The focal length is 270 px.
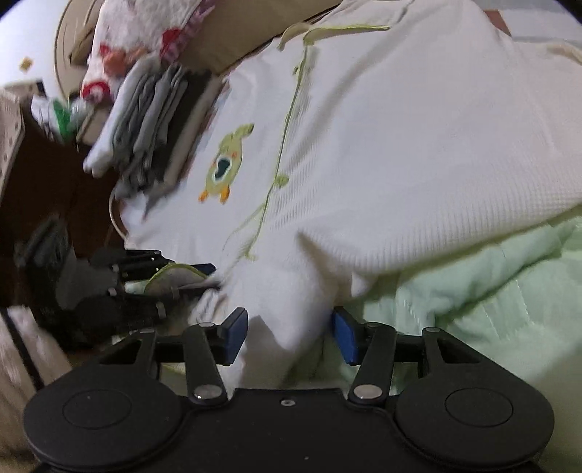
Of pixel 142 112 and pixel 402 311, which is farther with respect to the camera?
pixel 142 112

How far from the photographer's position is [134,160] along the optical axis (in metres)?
0.515

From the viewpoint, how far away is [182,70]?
52.2 cm

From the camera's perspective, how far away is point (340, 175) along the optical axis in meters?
0.214

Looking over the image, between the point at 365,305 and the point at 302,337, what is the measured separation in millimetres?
40

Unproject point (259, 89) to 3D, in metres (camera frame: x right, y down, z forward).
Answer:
(-0.046, -0.289, 0.408)

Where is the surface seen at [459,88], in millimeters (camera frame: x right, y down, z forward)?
(137, -132, 151)

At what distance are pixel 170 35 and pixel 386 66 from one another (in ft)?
2.393

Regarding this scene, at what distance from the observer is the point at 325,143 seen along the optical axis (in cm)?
23.7

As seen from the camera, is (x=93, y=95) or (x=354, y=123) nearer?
(x=354, y=123)

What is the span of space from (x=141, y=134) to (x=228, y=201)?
31.5 cm

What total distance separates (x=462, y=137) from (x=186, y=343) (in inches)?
7.76

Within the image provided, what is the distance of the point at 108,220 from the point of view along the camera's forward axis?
32.11 inches

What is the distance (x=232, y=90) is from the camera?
50.4 centimetres

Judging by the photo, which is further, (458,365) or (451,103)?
(451,103)

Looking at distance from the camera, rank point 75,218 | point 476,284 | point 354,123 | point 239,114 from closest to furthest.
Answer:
point 476,284 → point 354,123 → point 239,114 → point 75,218

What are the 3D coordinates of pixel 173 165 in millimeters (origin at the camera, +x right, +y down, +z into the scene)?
(-250, -201, 548)

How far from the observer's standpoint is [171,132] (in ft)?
1.755

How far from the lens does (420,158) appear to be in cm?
16.4

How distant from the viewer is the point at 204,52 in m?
0.638

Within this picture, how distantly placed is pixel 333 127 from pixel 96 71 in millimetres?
1251

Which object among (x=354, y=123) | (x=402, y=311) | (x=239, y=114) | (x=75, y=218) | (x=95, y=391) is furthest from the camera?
(x=75, y=218)

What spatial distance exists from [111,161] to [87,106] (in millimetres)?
689
